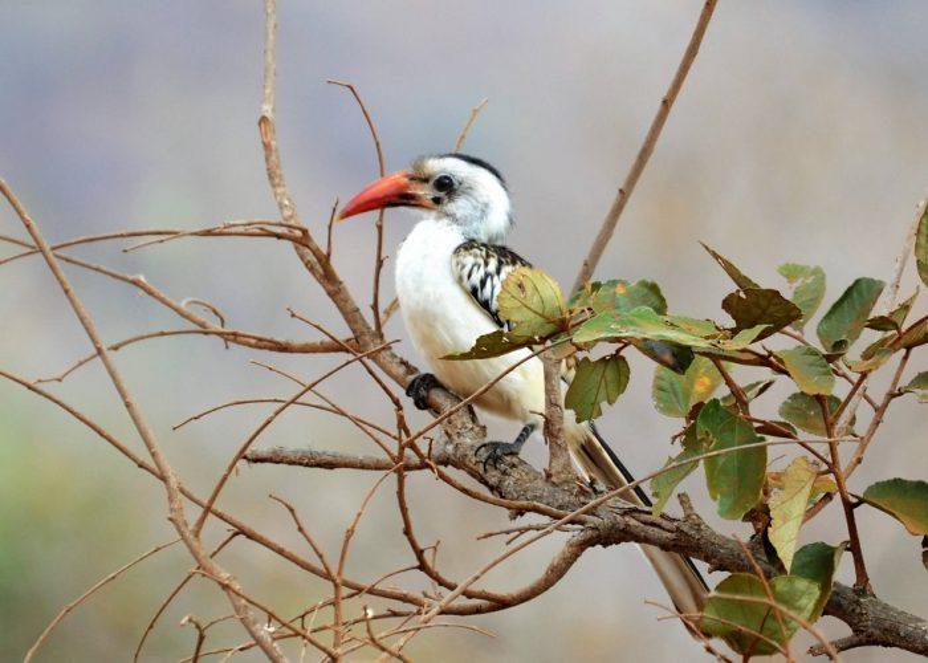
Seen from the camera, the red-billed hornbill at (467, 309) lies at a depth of 54.2 in.
